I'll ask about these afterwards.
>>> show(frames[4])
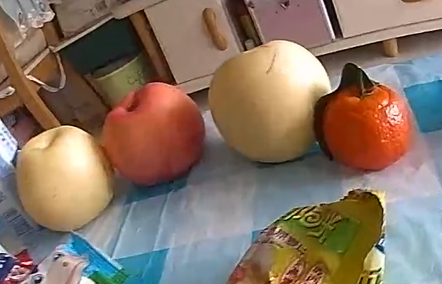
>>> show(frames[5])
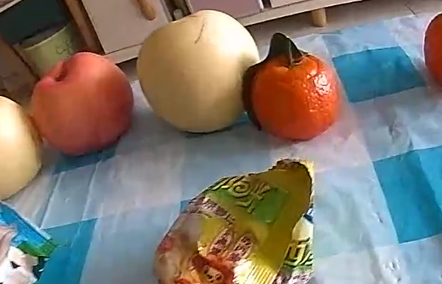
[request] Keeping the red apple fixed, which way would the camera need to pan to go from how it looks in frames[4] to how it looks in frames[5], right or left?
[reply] right
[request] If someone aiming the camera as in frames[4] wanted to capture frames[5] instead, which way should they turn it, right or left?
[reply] right
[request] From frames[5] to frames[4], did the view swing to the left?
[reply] yes
